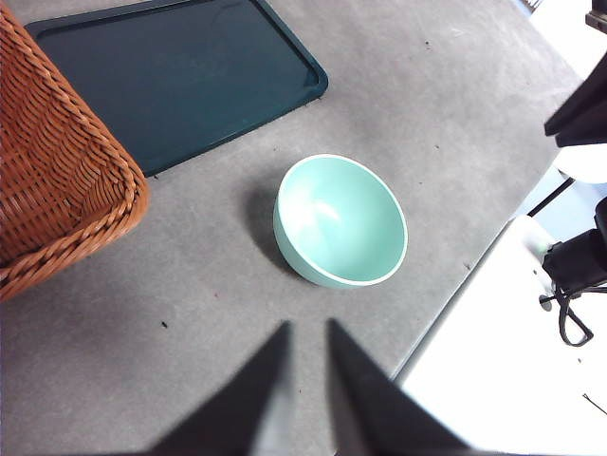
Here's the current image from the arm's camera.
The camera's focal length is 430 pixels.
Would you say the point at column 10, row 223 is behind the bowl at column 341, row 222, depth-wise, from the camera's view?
No
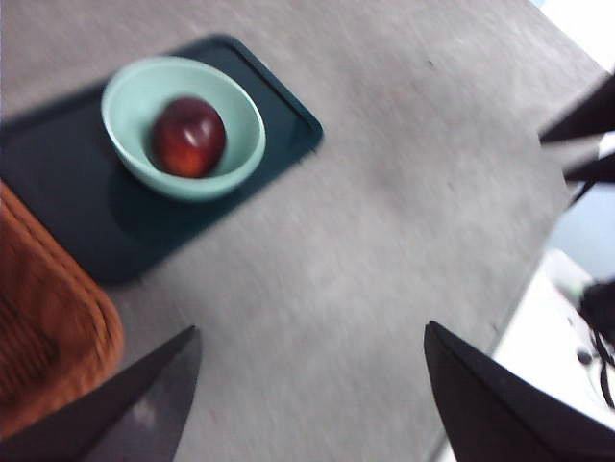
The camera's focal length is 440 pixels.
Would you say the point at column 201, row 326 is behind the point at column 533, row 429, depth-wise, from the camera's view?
Yes
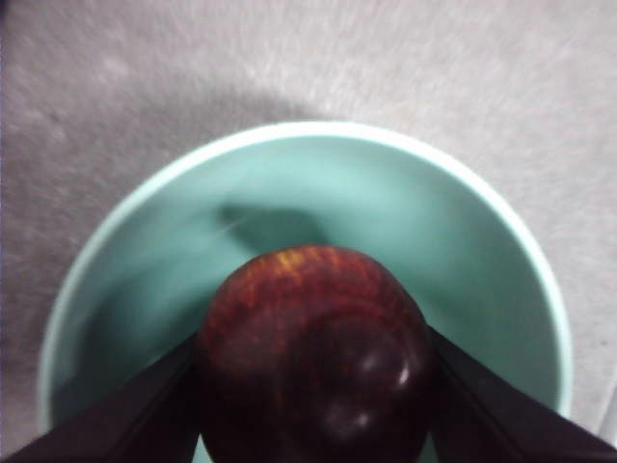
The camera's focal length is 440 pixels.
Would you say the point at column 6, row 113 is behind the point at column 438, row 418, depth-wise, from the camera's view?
Yes
